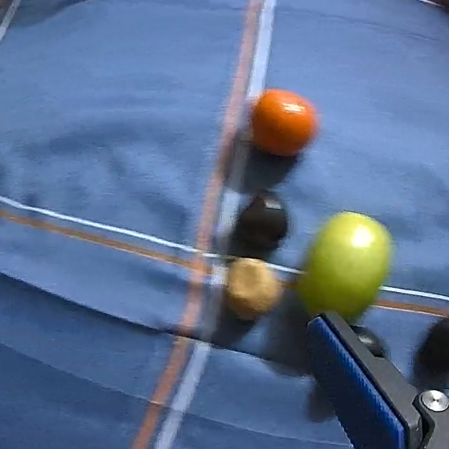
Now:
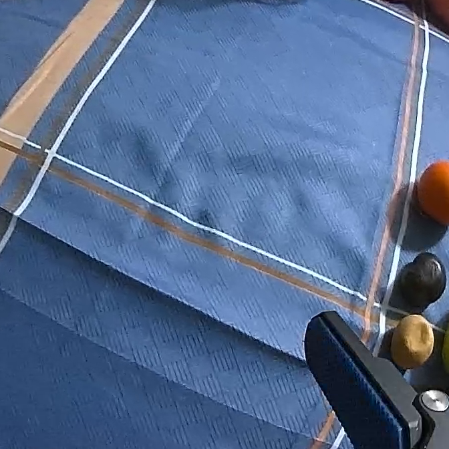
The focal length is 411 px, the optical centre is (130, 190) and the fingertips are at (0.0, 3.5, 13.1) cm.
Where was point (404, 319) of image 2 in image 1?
[232, 265]
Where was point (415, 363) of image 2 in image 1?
[252, 311]
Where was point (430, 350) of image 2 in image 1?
[271, 295]
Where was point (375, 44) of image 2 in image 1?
[208, 0]
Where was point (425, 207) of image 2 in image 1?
[258, 144]
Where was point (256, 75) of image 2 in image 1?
[84, 64]
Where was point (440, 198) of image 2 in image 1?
[268, 130]
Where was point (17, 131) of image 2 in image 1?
out of view
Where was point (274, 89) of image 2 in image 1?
[100, 71]
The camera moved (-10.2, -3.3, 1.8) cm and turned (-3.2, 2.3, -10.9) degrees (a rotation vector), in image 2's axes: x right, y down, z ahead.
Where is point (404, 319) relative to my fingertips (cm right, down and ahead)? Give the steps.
In image 1: (232, 265)
Lens distortion: too large to triangulate
Estimated depth ≈ 16.2 cm
Right of the camera ≈ 13.5 cm
Down from the camera ≈ 6.4 cm
Offset = (right, down, depth) - fingertips = (13.5, 6.4, 16.2) - (0.0, 3.5, 13.1) = (13.5, 2.9, 3.1) cm
Between the fingers? no
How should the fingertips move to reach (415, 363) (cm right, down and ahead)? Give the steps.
In image 1: (252, 311)
Lens distortion: too large to triangulate
Estimated depth ≈ 15.1 cm
Right of the camera ≈ 13.9 cm
Down from the camera ≈ 8.4 cm
Offset = (right, down, depth) - fingertips = (13.9, 8.4, 15.1) - (0.0, 3.5, 13.1) = (13.9, 4.9, 2.0) cm
Between the fingers? no
